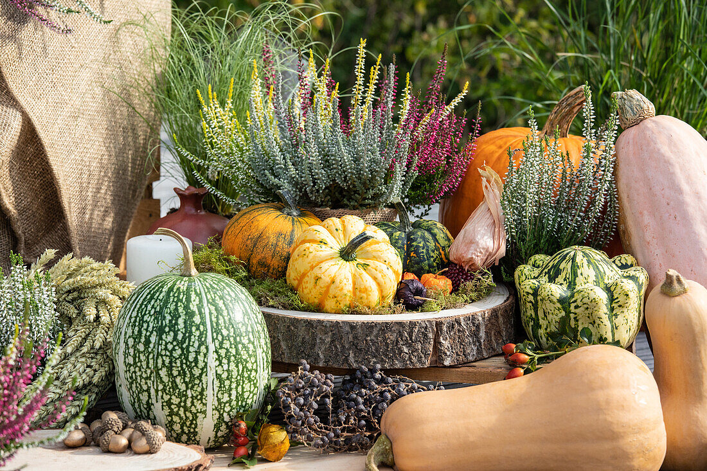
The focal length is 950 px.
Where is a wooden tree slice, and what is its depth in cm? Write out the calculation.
Location: (394, 335)
Endpoints: (271, 343), (515, 328)
Size in pixels = √((515 − 271)² + (343 − 328)²) = 244 px
Real size ≈ 25.0 cm
Depth = focal length × real size ÷ size in pixels = 950 × 25.0 ÷ 244 = 97.3 cm
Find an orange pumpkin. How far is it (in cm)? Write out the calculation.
Location: (500, 162)
Endpoints: (439, 213), (583, 104)
Size in pixels = √((583 − 439)² + (213 − 104)²) = 181 px
Real size ≈ 23.3 cm
Depth = focal length × real size ÷ size in pixels = 950 × 23.3 ÷ 181 = 122.3 cm
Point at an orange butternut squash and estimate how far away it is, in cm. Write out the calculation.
Location: (534, 421)
Endpoints: (375, 444), (659, 405)
Size in pixels = √((659 − 375)² + (444 − 405)²) = 287 px
Real size ≈ 26.5 cm
Depth = focal length × real size ÷ size in pixels = 950 × 26.5 ÷ 287 = 87.7 cm
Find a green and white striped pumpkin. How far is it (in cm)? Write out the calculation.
Location: (191, 353)
Endpoints: (175, 232), (202, 444)
Size in pixels = √((202 − 175)² + (444 − 232)²) = 214 px
Real size ≈ 20.4 cm
Depth = focal length × real size ÷ size in pixels = 950 × 20.4 ÷ 214 = 90.6 cm
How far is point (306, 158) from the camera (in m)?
1.106
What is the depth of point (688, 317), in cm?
90.3
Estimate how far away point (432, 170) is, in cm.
116.7
